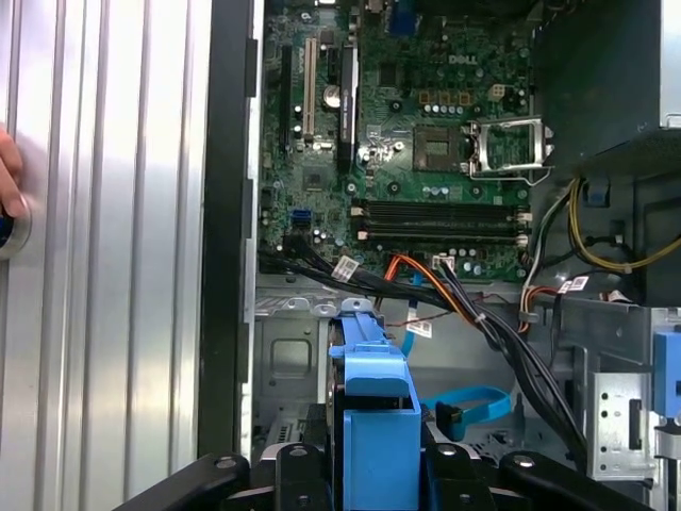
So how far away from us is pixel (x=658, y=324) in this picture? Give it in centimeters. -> approx. 23.9 cm
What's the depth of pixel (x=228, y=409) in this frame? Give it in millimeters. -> approx. 216 mm
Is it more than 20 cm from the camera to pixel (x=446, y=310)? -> yes
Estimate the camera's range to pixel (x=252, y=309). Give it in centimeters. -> approx. 22.6 cm
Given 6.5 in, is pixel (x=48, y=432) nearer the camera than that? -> no
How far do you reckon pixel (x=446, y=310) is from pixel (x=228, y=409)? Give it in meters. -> approx. 0.193 m
